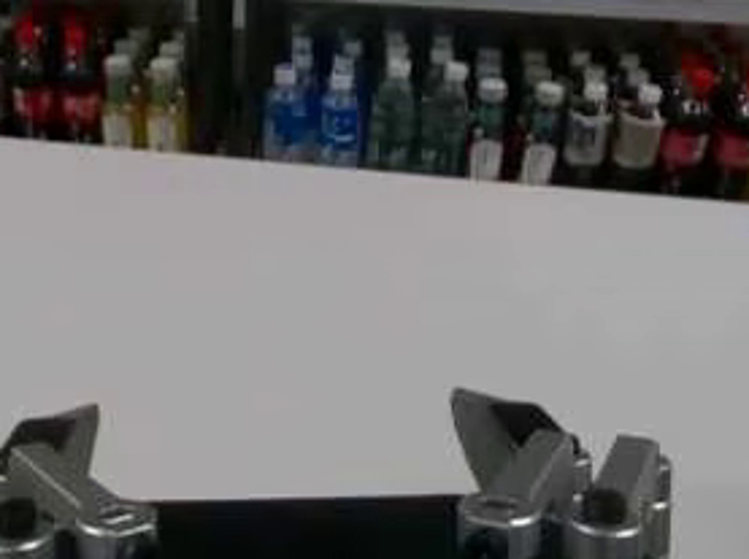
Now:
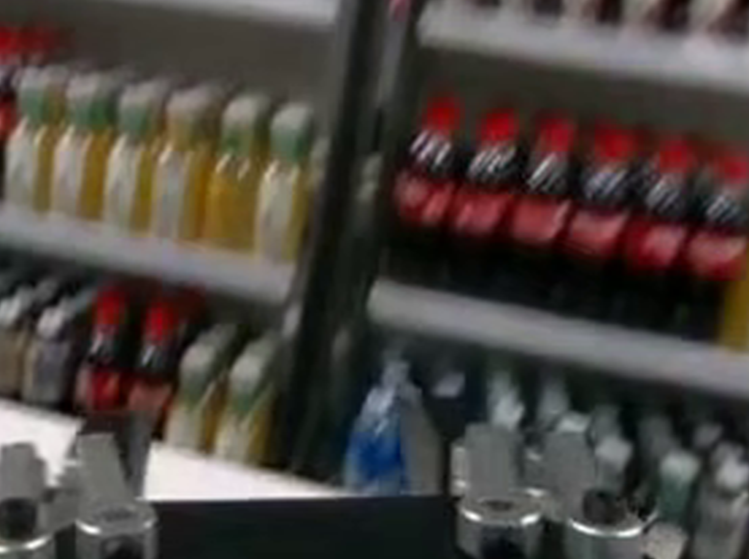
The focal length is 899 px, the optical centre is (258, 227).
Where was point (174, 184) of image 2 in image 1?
out of view
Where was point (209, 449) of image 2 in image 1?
[143, 145]
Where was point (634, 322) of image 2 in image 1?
out of view
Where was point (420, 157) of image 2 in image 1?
out of view
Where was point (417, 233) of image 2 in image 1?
out of view
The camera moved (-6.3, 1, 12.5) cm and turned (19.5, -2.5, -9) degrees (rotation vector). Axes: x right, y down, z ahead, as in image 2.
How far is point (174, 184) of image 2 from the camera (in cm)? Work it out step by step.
Match in image 1: out of view, so can't triangulate
Depth ≈ 121.3 cm
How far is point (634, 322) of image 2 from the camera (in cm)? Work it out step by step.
Match in image 1: out of view, so can't triangulate
Depth ≈ 111.2 cm
